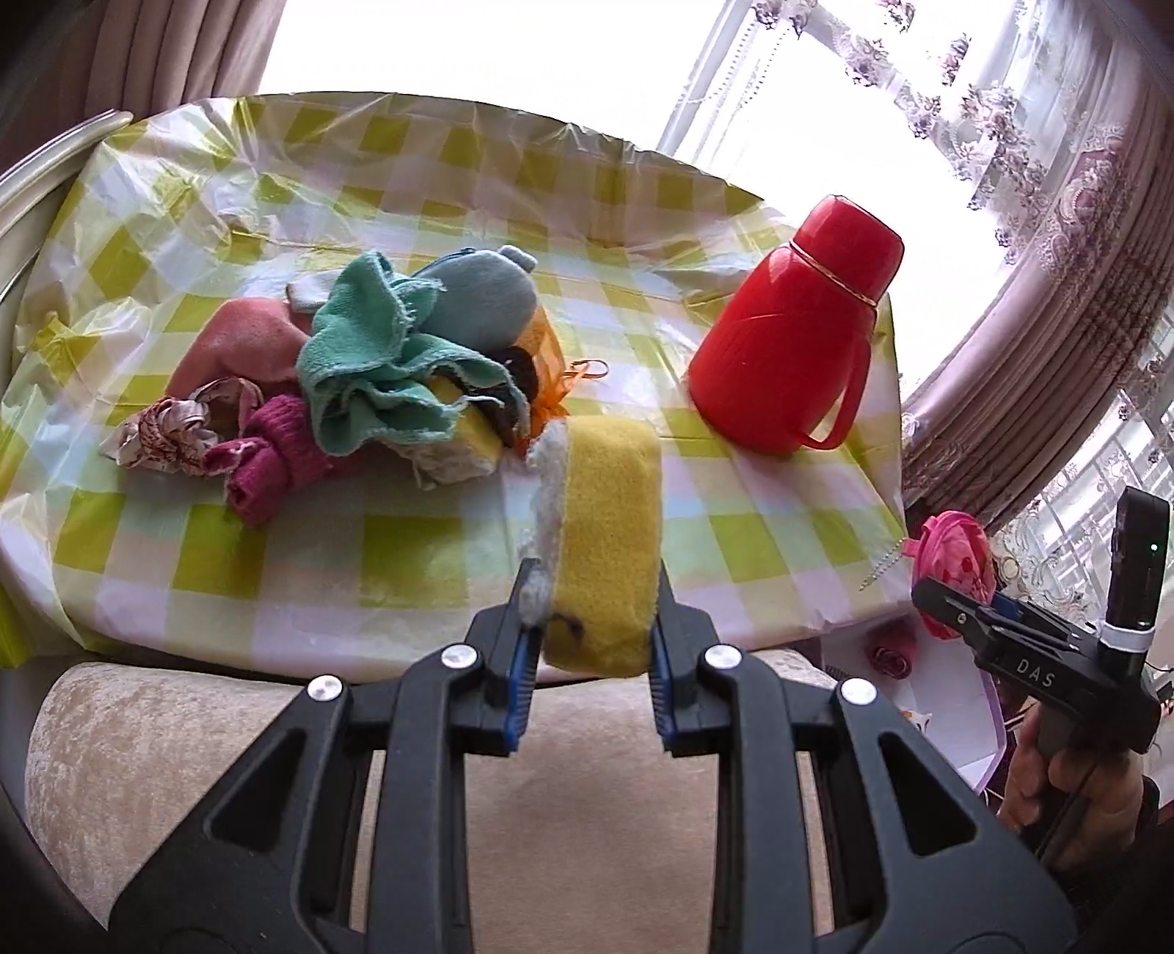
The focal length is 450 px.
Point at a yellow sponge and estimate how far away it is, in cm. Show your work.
Position in the image: (596, 505)
Edge pixels: (587, 672), (597, 416)
Span in the image = √((597 - 587)² + (672 - 416)²) = 256 px
Actual span ≈ 5.7 cm
Depth = focal length × actual span / span in the image = 450 × 5.7 / 256 = 10.0 cm
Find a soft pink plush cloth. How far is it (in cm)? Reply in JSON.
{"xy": [250, 339], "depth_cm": 19.7}
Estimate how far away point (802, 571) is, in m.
0.31
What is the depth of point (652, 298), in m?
0.54
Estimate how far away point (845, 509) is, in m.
0.38
